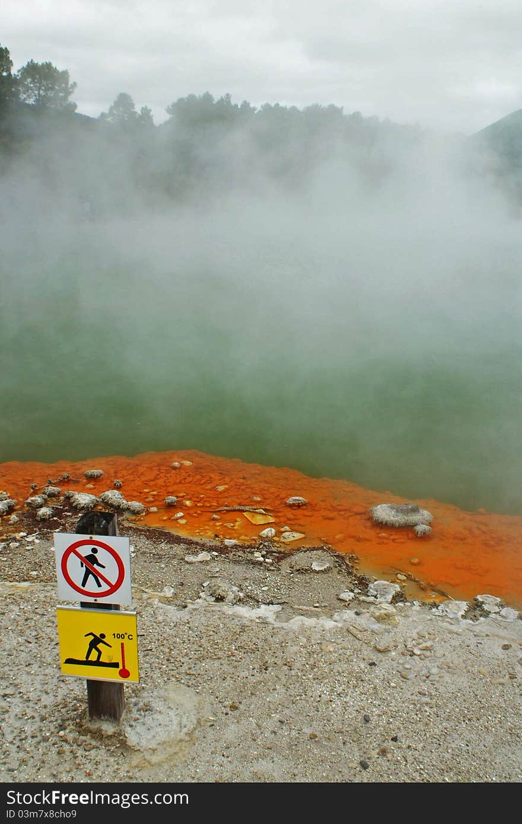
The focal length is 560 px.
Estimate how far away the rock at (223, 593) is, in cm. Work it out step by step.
Endpoints: (202, 588), (244, 595)
True size ≈ 29.2 cm
Apparent size = √((244 - 202)² + (595 - 588)²) = 43 px
Distance = focal length × true size / apparent size = 560 × 29.2 / 43 = 380.3 cm
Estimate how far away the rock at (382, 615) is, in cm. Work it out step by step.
Endpoints: (369, 615), (397, 615)
True size ≈ 18.7 cm
Apparent size = 397 - 369 = 28 px
Distance = focal length × true size / apparent size = 560 × 18.7 / 28 = 374.0 cm
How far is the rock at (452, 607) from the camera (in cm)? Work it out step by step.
Endpoints: (437, 606), (467, 609)
True size ≈ 21.4 cm
Apparent size = √((467 - 437)² + (609 - 606)²) = 30 px
Distance = focal length × true size / apparent size = 560 × 21.4 / 30 = 399.5 cm
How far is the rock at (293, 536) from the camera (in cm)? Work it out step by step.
Endpoints: (281, 540), (302, 533)
True size ≈ 20.7 cm
Apparent size = √((302 - 281)² + (540 - 533)²) = 22 px
Distance = focal length × true size / apparent size = 560 × 20.7 / 22 = 526.9 cm
